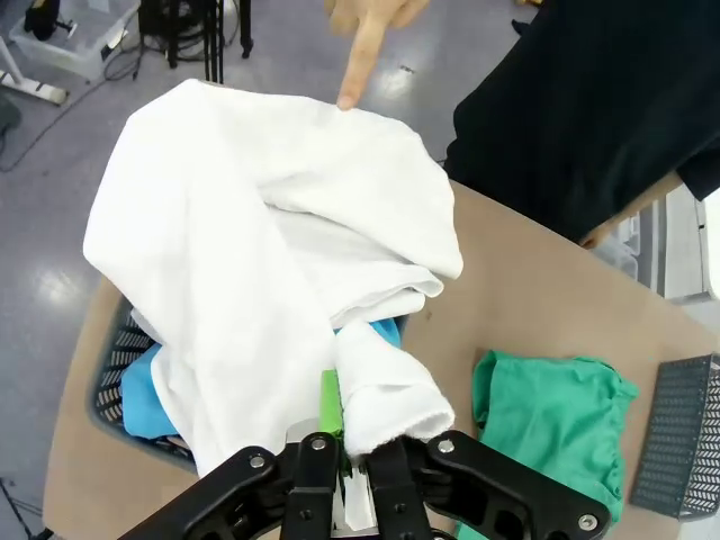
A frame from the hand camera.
Tell me the distance from the viewpoint to pixel <208, 339>.
21.3 cm.
farther from camera: pixel <53, 93> than pixel <270, 32>? Yes or no?
No.
Tell me the distance from the camera to pixel <356, 242>.
31.6 cm.
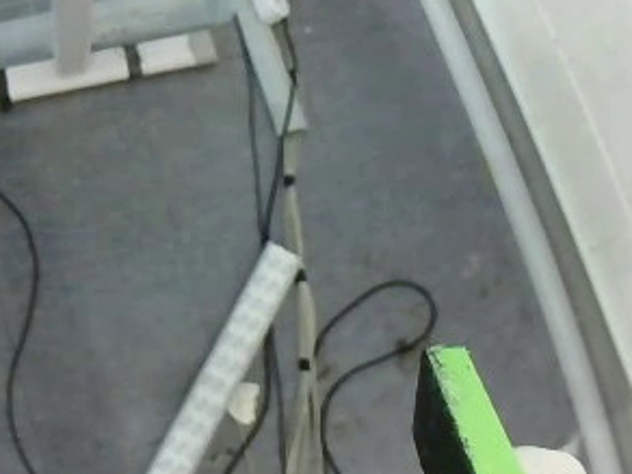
Tell me the distance from the viewpoint to pixel <477, 314>.
136.3 cm.
Tell me the distance from the camera to pixel <314, 193>.
133.4 cm.
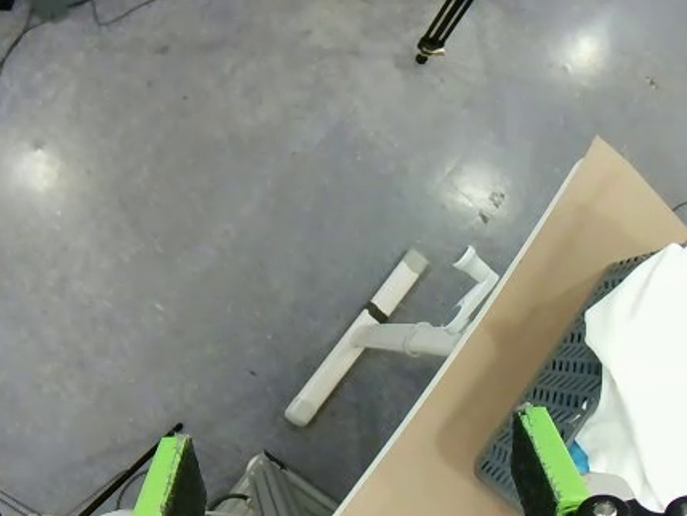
Tell me the distance from the viewpoint to pixel <505, 45>.
159.5 cm.
Tell me the distance from the camera to pixel <16, 32>.
130.6 cm.
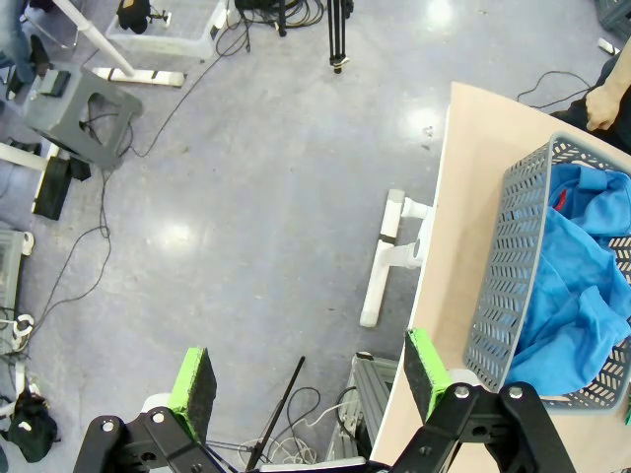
Tell me the distance from the viewpoint to pixel <231, 379>.
130.3 cm.
Tell me the distance from the camera to pixel <542, 14>.
134.9 cm.
